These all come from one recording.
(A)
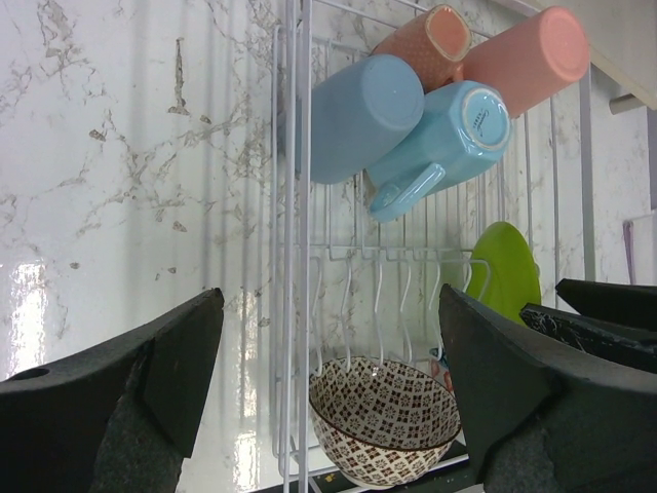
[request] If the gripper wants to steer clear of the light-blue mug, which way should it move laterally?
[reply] left
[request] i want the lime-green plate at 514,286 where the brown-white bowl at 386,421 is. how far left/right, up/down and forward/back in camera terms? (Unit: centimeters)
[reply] left by 9.9 centimetres / down by 11.7 centimetres / forward by 2.3 centimetres
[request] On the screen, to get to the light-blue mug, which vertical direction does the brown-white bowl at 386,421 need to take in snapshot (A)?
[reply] up
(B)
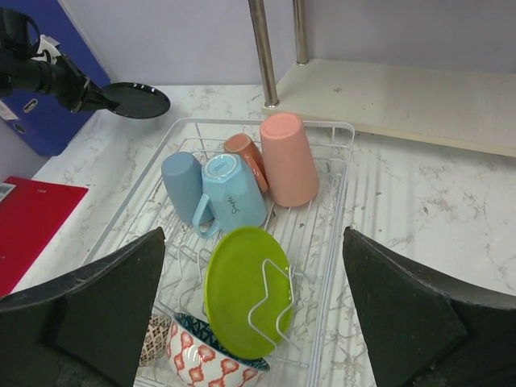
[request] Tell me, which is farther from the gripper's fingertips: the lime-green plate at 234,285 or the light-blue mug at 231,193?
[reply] the light-blue mug
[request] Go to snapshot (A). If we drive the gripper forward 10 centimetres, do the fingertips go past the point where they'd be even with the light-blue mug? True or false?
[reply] false
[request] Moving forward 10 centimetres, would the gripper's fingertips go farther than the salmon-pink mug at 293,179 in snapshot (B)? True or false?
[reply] false
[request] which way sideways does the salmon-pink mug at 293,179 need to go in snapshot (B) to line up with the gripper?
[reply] left
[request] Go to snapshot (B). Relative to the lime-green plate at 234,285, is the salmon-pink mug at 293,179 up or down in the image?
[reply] up
